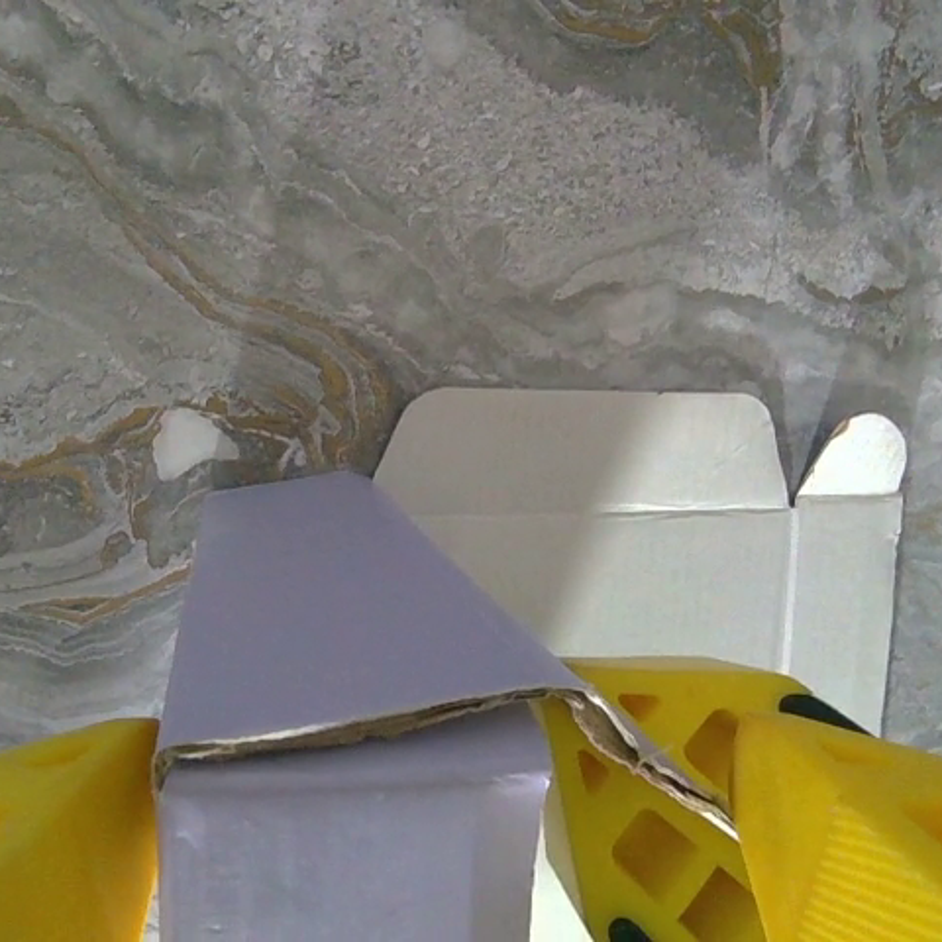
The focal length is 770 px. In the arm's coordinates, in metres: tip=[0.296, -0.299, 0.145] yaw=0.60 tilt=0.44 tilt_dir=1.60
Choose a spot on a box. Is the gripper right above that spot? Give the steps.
Box: at (334, 607)
Going straight down, the gripper lands at: (450, 761)
Offset right in the image ≈ -0.011 m
Offset up in the image ≈ 0.015 m
Image right, in the arm's axes = (cos(yaw), sin(yaw)) = (cos(0.60), sin(0.60)) = (0.825, 0.565)
Image up, in the arm's axes = (-sin(yaw), cos(yaw)) = (-0.565, 0.825)
Move = offset right × image right + offset up × image up = -0.011 × (0.825, 0.565) + 0.015 × (-0.565, 0.825) = (-0.018, 0.006) m
New position = tip + move = (0.296, -0.299) + (-0.018, 0.006) = (0.278, -0.293) m
Distance to move = √((-0.018)² + 0.006²) = 0.019 m
Lined up (within 0.02 m)? 0.019 < 0.02, so yes
